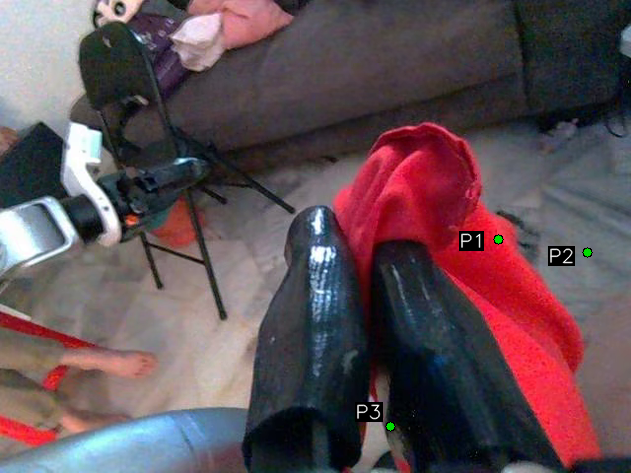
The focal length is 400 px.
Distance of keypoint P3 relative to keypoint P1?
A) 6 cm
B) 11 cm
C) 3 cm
A
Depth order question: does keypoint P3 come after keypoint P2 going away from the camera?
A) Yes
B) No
B
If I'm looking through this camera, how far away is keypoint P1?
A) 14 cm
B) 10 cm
B
